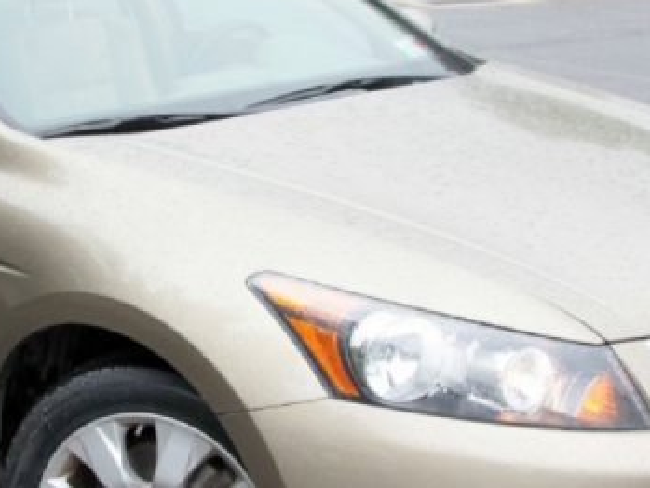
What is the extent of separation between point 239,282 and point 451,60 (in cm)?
171

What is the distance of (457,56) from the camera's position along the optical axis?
4.86 m

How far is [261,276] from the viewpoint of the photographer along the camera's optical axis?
10.8ft

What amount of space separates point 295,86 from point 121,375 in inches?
44.7

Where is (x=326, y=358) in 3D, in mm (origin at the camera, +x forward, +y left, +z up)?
(3165, -3, -213)

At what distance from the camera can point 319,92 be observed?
429 cm

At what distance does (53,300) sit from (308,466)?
28.6 inches

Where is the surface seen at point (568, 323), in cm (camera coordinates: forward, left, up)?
(317, -45, -15)

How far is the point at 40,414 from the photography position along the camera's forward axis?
11.6 ft

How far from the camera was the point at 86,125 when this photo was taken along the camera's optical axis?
3895mm

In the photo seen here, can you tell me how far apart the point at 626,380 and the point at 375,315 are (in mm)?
470

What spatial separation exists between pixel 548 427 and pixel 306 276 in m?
0.54

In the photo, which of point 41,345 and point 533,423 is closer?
point 533,423

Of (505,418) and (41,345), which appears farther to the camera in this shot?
(41,345)

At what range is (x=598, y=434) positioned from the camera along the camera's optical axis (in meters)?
3.09

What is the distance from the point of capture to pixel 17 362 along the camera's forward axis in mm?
3697

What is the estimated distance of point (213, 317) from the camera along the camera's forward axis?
129 inches

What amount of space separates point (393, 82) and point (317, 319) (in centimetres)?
140

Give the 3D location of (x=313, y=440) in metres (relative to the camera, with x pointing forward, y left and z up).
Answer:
(3.12, 0.02, -0.36)

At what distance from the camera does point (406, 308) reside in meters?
3.18
